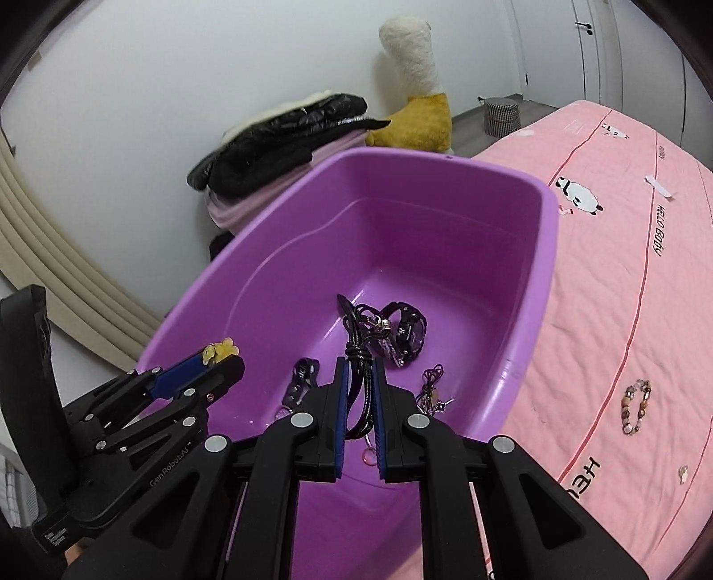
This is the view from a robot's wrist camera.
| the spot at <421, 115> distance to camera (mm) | 1175 |
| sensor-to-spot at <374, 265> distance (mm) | 401 |
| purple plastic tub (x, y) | <445, 170> |
